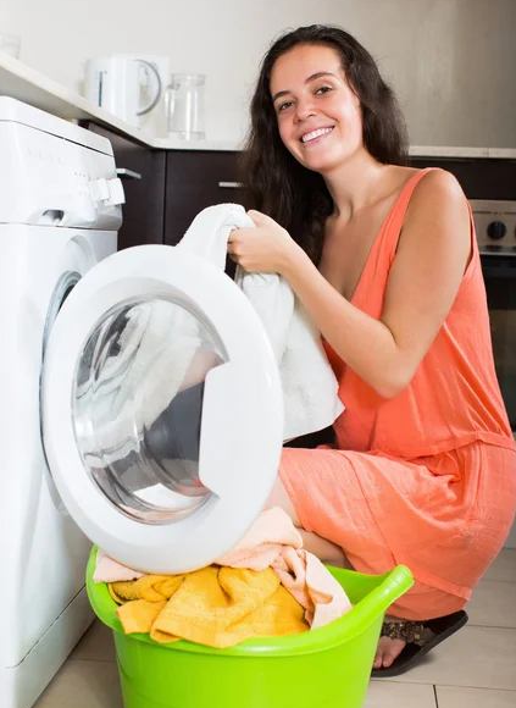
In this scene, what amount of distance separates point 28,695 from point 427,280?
0.90m

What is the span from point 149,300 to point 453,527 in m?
0.66

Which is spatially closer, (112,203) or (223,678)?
(223,678)

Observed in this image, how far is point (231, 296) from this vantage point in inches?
46.5

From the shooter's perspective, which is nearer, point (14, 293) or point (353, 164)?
point (14, 293)

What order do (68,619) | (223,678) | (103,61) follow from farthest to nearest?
(103,61) → (68,619) → (223,678)

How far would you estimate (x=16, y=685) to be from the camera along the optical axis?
139cm

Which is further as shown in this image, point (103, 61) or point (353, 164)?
point (103, 61)

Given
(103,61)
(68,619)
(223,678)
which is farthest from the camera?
(103,61)

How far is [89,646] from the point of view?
1.70m

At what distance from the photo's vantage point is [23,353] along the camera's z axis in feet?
4.45

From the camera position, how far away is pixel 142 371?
1.41m

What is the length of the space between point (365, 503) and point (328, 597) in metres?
0.31

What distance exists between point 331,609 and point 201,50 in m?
1.96

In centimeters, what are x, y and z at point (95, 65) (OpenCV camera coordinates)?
(-43, -77, 255)

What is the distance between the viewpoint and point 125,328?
140 centimetres

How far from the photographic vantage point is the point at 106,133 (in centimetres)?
198

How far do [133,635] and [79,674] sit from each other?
1.37 feet

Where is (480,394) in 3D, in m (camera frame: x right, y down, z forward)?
(0.39, 0.07, 1.67)

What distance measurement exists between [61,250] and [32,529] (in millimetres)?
428

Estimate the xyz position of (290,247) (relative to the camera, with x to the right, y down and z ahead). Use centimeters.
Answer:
(5, -17, 151)

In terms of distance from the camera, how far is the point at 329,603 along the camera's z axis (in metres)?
1.28

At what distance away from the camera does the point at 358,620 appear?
1241 mm
